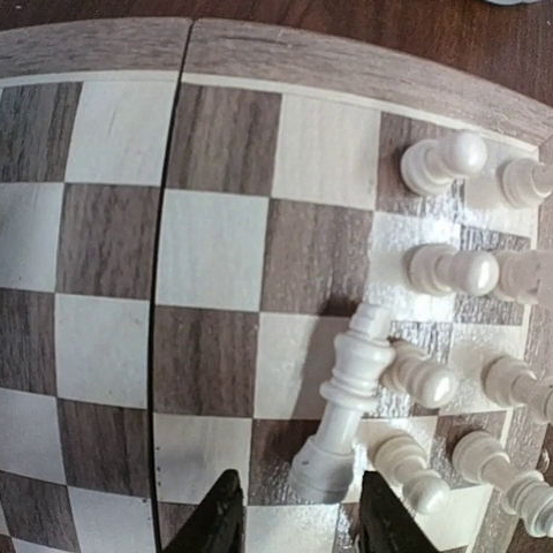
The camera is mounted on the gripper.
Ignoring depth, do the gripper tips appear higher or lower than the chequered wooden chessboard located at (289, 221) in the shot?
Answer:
Lower.
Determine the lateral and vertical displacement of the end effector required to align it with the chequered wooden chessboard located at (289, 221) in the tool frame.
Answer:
Left 4 mm, up 60 mm.
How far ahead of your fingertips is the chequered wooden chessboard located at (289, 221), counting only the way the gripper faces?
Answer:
38 mm.
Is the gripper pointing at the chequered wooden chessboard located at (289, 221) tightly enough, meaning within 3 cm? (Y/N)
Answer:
N.
